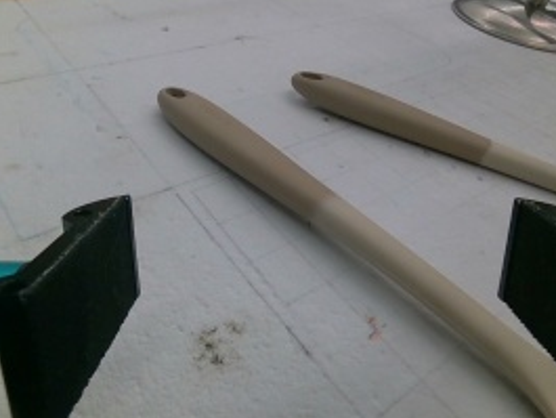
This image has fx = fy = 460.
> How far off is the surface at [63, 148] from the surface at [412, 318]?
Close to 172 mm.
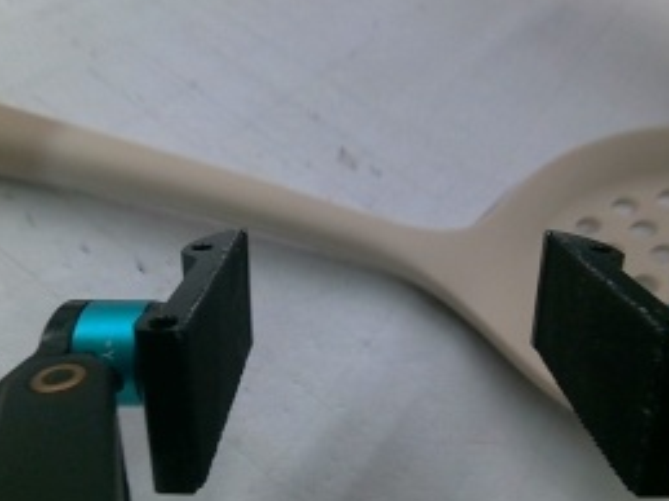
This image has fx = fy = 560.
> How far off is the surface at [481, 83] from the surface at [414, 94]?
Close to 35 mm.
